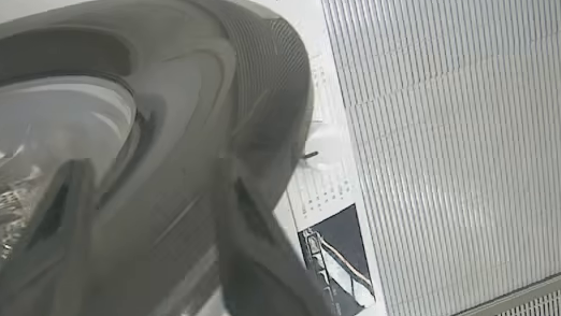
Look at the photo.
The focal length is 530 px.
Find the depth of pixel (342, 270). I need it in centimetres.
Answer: Pixel (342, 270) sits about 69.1 centimetres away.
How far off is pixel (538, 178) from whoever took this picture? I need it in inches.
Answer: Approximately 69.5 inches.
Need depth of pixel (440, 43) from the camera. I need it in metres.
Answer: It's 1.484 metres away.
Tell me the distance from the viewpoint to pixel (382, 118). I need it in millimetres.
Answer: Pixel (382, 118) sits about 1518 millimetres away.
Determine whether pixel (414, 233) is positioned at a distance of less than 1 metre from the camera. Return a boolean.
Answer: False
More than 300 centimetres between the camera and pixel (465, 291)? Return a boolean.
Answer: False
